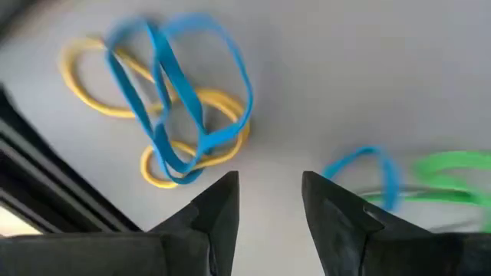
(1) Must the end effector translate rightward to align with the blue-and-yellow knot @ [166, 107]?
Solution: No
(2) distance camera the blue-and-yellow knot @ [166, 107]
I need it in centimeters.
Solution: 10.7 cm or so.
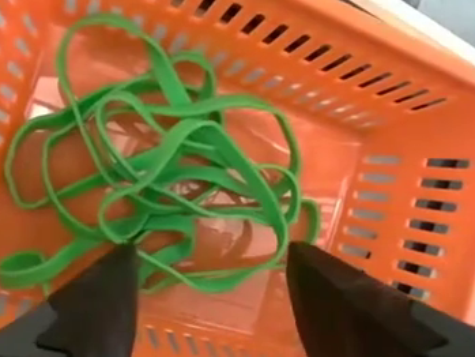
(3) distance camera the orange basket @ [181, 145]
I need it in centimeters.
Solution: 14.4 cm or so.
